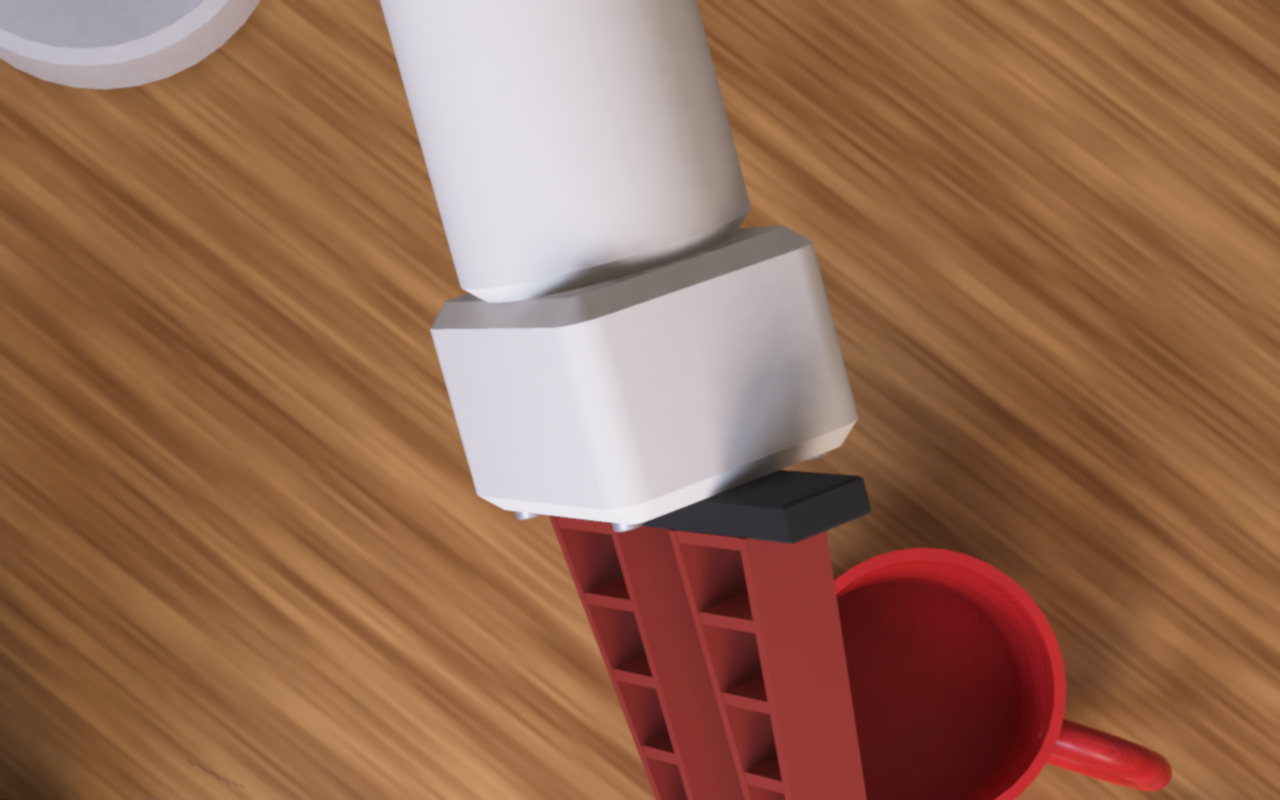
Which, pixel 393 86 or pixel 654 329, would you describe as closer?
pixel 654 329

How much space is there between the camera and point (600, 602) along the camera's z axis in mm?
477

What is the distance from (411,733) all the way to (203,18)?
0.213m

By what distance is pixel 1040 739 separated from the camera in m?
0.747

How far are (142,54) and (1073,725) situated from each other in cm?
32.2

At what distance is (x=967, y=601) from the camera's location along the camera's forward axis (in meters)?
0.813

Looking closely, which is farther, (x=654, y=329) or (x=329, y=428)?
(x=329, y=428)

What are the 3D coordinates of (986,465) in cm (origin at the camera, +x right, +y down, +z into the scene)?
(10.1, 1.9, 83.0)

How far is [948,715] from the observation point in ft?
2.676

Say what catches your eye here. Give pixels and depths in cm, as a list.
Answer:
- mug (964, 685): 81.7 cm

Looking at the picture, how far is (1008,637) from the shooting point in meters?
0.799

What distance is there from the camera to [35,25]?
811mm

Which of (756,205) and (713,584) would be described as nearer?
(713,584)

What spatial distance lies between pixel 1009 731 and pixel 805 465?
0.316 feet

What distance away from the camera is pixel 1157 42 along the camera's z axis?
84.7 centimetres

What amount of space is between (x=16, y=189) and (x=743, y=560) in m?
0.466

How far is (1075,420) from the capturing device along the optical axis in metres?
0.832

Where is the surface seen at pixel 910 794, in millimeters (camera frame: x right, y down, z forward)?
(77, 112, 812)
